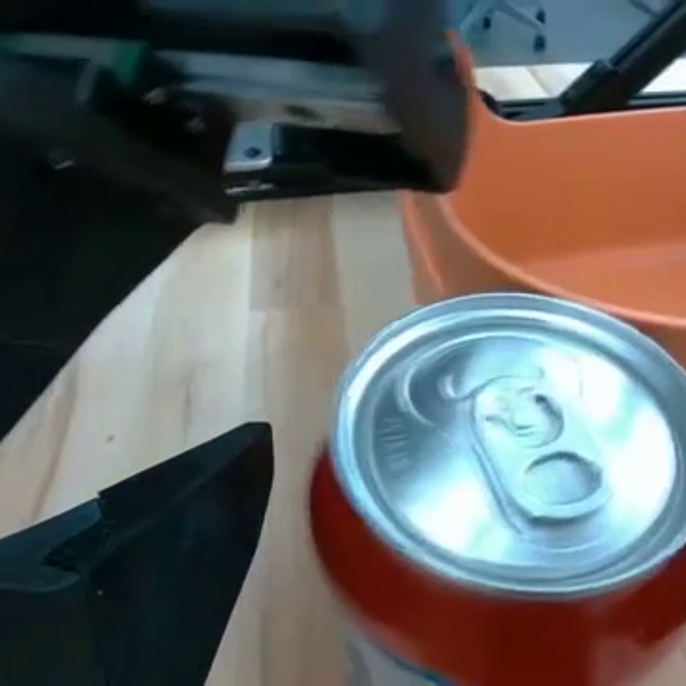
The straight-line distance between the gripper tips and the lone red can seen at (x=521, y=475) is 2.6 centimeters.
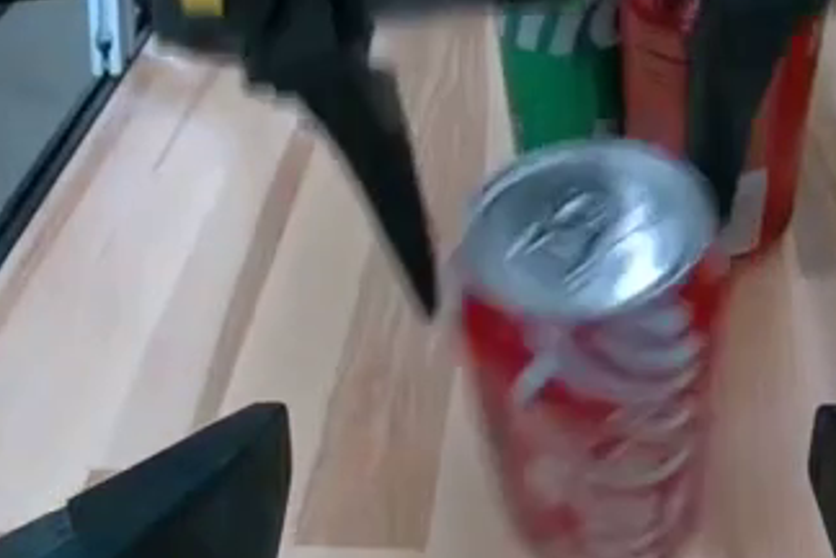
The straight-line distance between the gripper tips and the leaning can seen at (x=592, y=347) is 7.1 centimeters.
